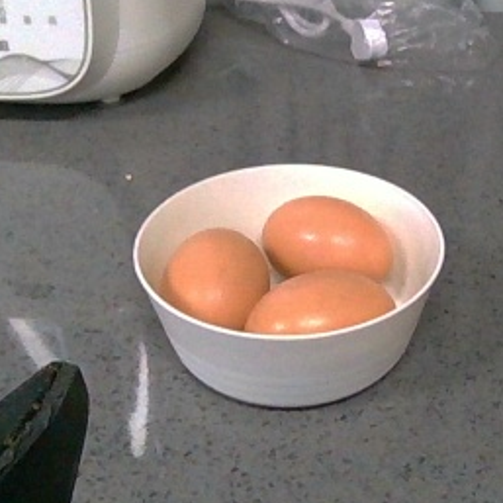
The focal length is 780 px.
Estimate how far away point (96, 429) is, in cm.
27.9
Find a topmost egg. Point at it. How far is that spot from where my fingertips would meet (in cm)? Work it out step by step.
Where the fingertips would meet: at (385, 384), depth: about 10.0 cm
Topmost egg: at (312, 233), depth: about 32.5 cm
Forward = object depth - fingertip depth = 32.5 - 10.0 = 22.5 cm
Right of the fingertips: about -1.3 cm
Down from the fingertips: about -1.2 cm
Straight-line distance = sqrt(forward^2 + right^2 + down^2) = sqrt(22.5^2 + (-1.3)^2 + (-1.2)^2) = 22.6 cm
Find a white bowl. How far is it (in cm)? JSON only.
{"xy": [251, 366], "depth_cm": 26.5}
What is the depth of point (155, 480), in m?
0.261
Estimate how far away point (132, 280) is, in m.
0.357
